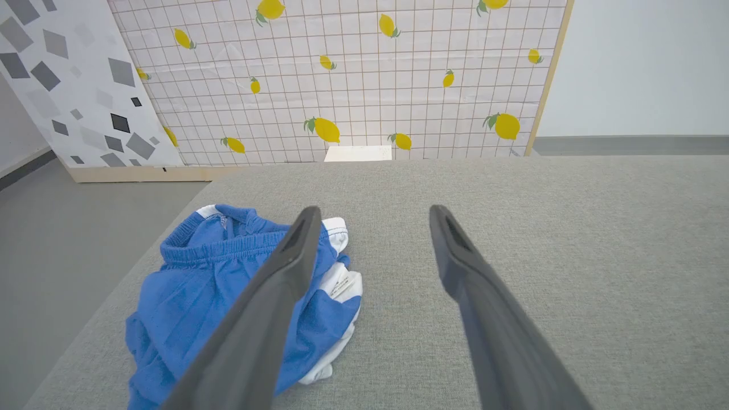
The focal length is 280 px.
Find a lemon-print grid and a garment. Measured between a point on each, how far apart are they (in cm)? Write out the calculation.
Lemon-print grid: at (380, 95), depth ≈ 84.7 cm
Garment: at (218, 246), depth ≈ 21.7 cm
Gap across the image ≈ 37.9 cm
Depth gap = 84.7 − 21.7 = 63.0 cm
Distance = √(gap across the image² + depth gap²) = √(37.9² + 63.0²) = 73.5 cm
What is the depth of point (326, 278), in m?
0.233
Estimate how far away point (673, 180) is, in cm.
34.7
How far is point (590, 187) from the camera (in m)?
0.344
